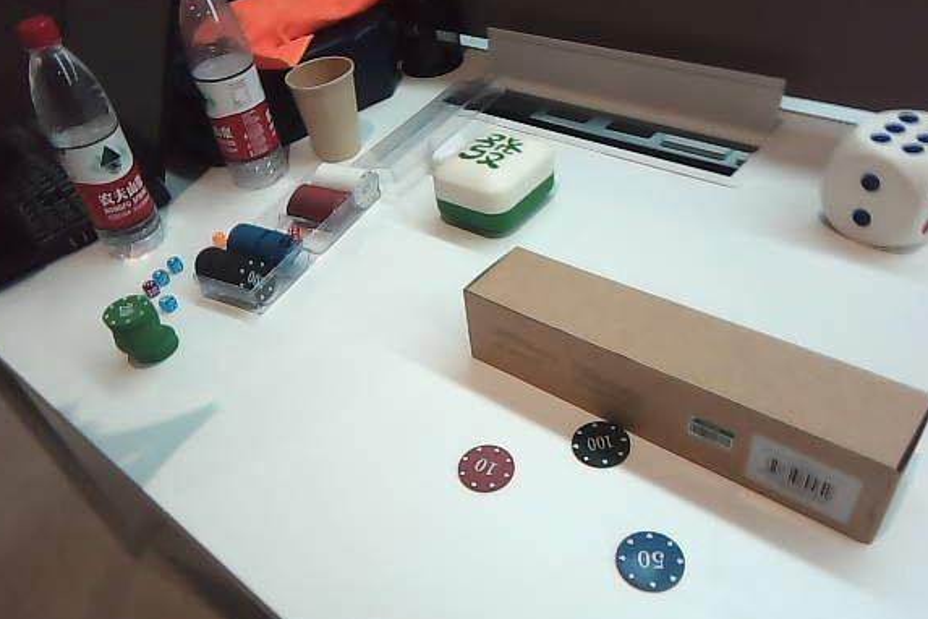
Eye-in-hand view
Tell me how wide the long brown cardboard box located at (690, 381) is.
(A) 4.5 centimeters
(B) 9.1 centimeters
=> B
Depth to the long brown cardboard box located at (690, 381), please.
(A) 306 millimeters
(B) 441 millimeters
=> B
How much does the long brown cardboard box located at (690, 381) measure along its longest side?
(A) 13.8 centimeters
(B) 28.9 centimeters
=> B
